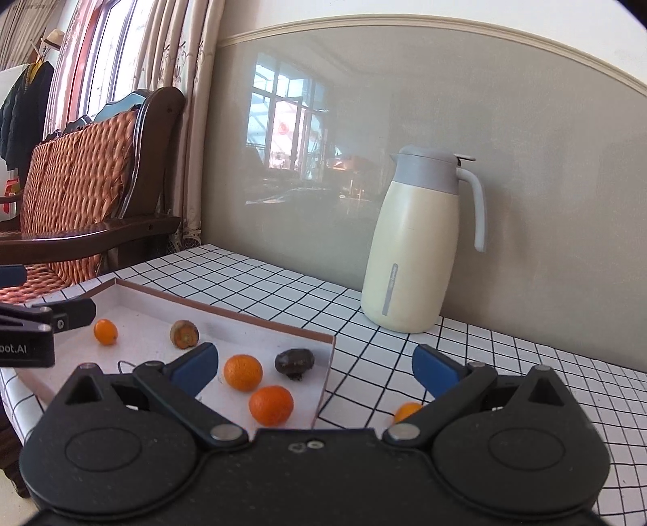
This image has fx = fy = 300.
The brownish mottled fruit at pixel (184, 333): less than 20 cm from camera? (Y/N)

N

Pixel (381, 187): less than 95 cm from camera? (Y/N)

Y

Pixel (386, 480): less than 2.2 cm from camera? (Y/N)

N

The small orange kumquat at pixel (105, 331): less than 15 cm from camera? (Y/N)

N

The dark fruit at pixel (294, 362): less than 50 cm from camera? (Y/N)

Y

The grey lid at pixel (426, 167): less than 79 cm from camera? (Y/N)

Y

